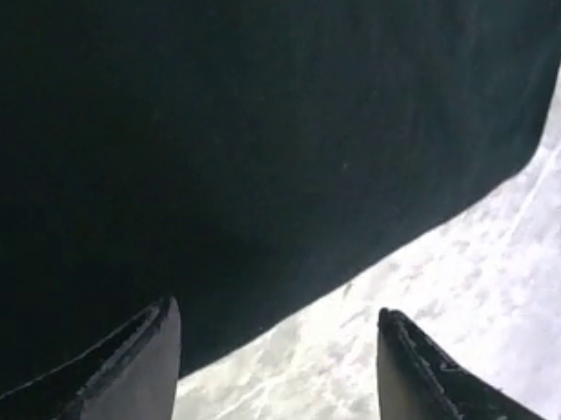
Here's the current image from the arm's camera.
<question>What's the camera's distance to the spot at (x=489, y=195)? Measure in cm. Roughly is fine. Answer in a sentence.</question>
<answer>Its depth is about 38 cm.</answer>
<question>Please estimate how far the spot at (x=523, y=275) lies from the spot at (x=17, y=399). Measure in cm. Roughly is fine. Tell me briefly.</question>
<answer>Best guess: 44 cm.</answer>
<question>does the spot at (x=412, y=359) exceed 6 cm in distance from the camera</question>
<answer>yep</answer>
